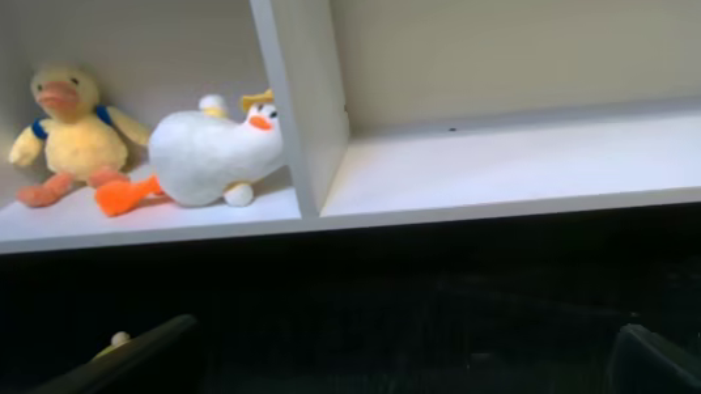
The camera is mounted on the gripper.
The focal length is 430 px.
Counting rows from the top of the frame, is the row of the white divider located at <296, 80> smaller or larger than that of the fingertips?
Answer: The row number is smaller for the white divider located at <296, 80>.
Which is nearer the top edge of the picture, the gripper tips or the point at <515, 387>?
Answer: The gripper tips are closer to the top edge than the point at <515, 387>.
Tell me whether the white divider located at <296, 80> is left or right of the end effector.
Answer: Left.
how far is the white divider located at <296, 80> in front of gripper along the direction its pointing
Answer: 224 millimeters from the fingertips.
